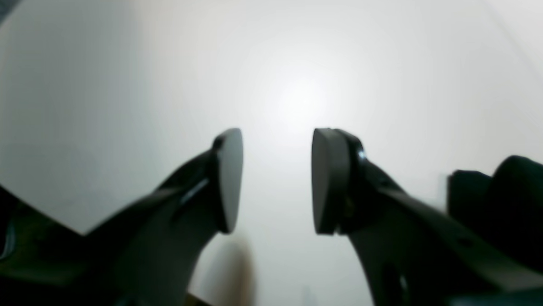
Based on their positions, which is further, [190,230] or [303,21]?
[303,21]

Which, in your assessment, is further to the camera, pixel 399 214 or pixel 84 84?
pixel 84 84

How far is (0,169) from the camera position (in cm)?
19.5

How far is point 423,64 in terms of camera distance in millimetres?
267

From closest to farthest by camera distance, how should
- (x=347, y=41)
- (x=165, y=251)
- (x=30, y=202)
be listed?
(x=165, y=251) → (x=30, y=202) → (x=347, y=41)

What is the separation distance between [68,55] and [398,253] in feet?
0.96

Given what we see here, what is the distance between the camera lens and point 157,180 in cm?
20.4

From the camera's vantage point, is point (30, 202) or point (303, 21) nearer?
point (30, 202)

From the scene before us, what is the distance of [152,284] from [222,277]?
0.462 feet

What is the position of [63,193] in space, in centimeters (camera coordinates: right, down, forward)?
(-16.0, 3.1, 19.4)

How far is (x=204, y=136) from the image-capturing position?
0.720 ft

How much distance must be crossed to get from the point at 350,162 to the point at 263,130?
0.478 ft

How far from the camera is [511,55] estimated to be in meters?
0.28

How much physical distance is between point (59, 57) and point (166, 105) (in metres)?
0.10

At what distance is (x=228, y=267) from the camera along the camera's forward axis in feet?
0.62

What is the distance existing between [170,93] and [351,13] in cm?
21.2

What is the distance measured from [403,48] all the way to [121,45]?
286 millimetres

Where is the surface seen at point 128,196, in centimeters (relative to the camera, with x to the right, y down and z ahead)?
(-11.2, 3.4, 19.8)

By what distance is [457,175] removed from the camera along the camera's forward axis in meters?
0.23

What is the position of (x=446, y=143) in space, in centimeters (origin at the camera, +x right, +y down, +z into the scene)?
(17.5, -1.0, 24.1)

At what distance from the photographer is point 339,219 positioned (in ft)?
0.30

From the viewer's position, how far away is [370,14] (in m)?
0.28

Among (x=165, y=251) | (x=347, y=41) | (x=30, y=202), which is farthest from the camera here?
(x=347, y=41)
